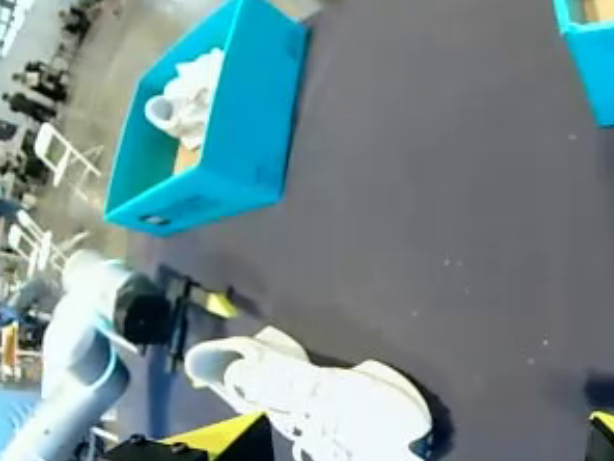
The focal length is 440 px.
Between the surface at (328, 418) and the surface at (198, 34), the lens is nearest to the surface at (328, 418).
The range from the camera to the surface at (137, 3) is 525.5 centimetres.
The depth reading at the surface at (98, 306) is 63.2 centimetres.
